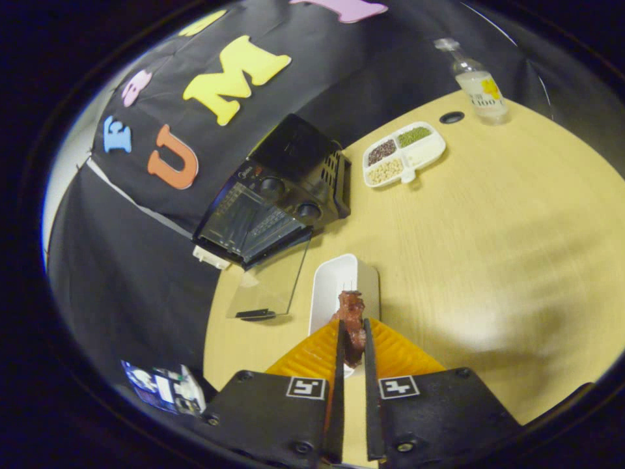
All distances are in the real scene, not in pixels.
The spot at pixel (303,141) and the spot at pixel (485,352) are 44.8 cm apart.
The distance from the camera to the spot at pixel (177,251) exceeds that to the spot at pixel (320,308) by 65.7 cm.
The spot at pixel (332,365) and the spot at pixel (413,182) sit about 30.6 cm from each other.
